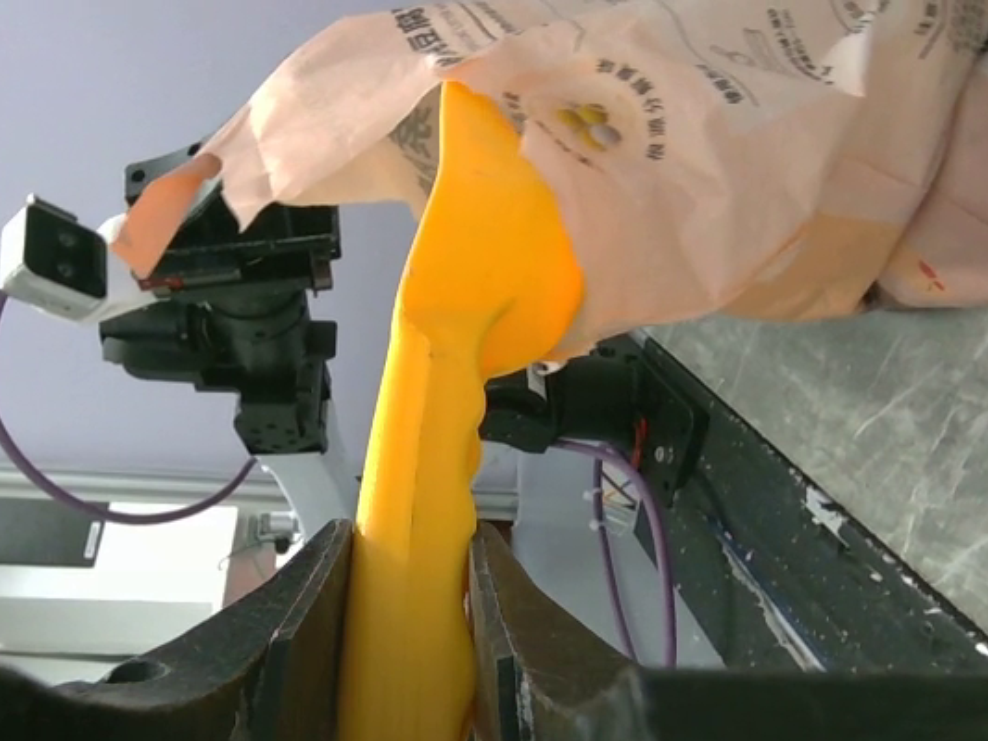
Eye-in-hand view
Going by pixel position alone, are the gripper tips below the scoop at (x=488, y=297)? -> Yes.
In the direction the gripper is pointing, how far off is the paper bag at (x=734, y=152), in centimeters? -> Estimated 11.3cm.
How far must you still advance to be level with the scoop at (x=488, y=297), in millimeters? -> Approx. 54mm.
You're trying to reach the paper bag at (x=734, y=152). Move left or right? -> Right, that's it.
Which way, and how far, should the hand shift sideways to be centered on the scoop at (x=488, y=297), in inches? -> Maybe 0.7in right.
